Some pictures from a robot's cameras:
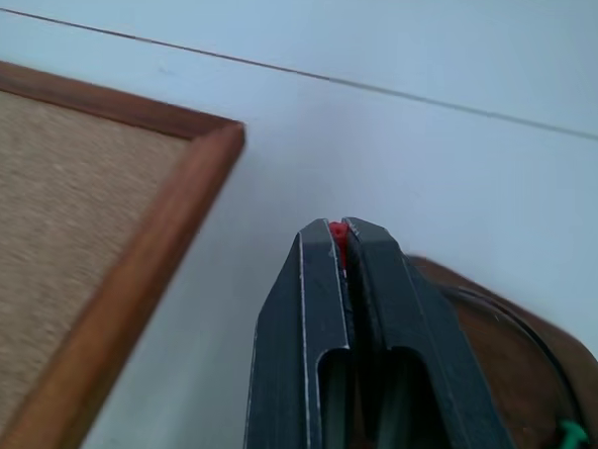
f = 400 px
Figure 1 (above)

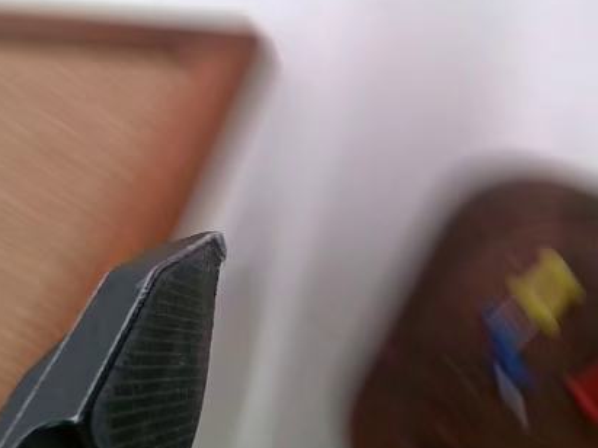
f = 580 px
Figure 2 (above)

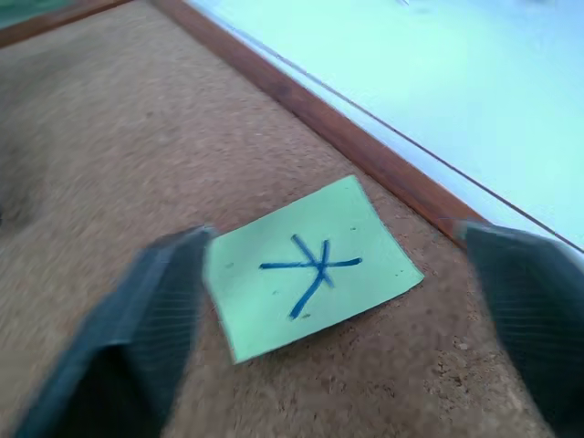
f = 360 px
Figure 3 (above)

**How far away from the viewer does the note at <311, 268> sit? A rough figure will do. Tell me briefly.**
The depth of the note at <311, 268> is 0.13 m.

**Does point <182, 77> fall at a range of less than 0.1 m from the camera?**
No.

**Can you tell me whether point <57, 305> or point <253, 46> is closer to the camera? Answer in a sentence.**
Comparing how far point <57, 305> and point <253, 46> are from the camera, the nearer is point <57, 305>.

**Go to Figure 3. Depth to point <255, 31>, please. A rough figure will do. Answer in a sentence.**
As far as I can tell, point <255, 31> is 0.23 m from the camera.

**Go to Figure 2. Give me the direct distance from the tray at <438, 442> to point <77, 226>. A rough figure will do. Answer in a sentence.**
The real-world distance between the tray at <438, 442> and point <77, 226> is approximately 0.11 m.

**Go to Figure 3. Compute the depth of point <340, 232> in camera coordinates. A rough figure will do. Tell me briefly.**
Measured from the camera, point <340, 232> is 0.14 m away.

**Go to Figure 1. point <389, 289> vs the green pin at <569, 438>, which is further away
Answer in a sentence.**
Given point <389, 289> and the green pin at <569, 438>, the farther one from the lens is the green pin at <569, 438>.

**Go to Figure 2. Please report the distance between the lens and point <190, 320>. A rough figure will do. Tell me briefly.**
The z-distance from the camera to point <190, 320> is 0.09 m.

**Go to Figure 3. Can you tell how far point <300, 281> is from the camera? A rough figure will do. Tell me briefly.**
Point <300, 281> is at a depth of 0.13 m.

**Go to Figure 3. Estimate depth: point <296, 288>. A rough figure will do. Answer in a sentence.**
The estimated depth of point <296, 288> from the camera is 0.13 m.

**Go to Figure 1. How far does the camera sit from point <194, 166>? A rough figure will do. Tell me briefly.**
The camera depth at point <194, 166> is 0.17 m.

